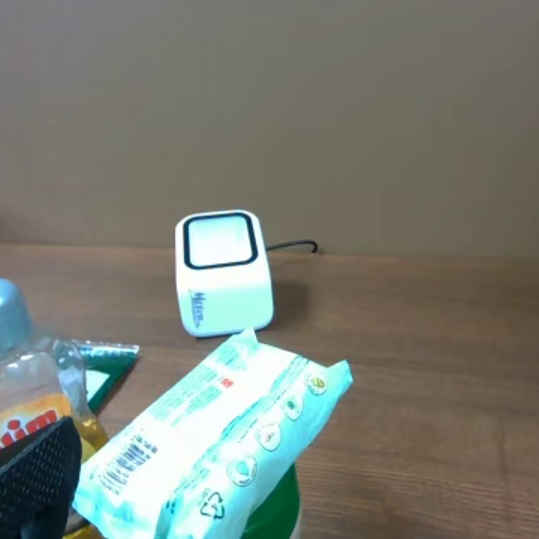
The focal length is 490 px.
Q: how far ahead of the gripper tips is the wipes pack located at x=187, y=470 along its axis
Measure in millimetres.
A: 64
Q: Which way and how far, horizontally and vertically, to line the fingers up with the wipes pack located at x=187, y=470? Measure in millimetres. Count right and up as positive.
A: (-49, -76)
